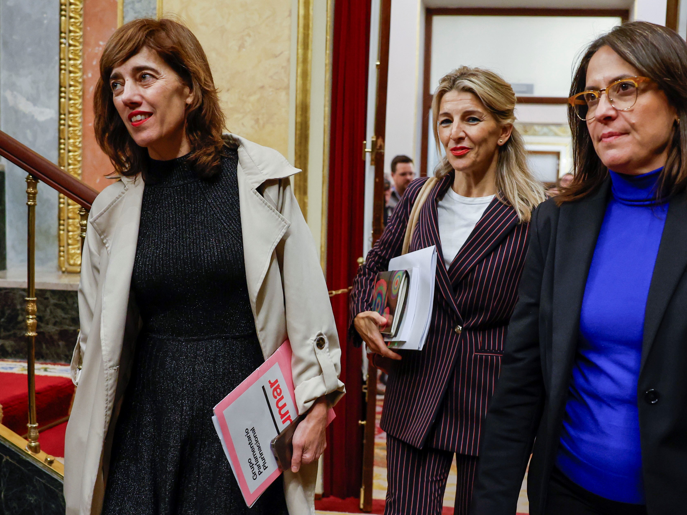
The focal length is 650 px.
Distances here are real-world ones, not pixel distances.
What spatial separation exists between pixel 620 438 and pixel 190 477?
0.94m

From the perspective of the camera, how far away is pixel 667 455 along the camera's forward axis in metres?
1.06

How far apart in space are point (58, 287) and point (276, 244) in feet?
9.14

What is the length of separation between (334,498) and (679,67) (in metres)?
3.04

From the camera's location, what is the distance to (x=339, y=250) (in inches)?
140

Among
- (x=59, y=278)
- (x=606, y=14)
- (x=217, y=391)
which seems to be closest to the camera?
(x=217, y=391)

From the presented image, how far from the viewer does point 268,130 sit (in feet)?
11.6

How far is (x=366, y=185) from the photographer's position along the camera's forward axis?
362cm

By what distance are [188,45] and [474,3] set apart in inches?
242

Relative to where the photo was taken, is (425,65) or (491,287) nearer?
(491,287)

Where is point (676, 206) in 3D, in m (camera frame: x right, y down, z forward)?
(0.60, -0.09, 1.13)

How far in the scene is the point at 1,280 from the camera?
12.7ft

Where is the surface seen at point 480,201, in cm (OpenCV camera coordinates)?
(42, -17, 199)

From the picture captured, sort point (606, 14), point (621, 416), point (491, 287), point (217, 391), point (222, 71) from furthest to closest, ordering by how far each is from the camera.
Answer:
point (606, 14), point (222, 71), point (491, 287), point (217, 391), point (621, 416)

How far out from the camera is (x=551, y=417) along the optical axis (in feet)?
3.96

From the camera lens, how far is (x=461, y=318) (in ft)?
6.18

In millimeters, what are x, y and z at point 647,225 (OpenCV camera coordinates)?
(568, -60, 1183)

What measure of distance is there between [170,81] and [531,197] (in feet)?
3.48

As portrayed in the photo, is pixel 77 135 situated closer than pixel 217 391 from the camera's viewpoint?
No

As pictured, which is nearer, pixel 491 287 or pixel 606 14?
pixel 491 287

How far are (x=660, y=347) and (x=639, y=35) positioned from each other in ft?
1.86

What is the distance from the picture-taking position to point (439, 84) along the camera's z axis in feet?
6.83

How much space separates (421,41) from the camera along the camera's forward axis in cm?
733
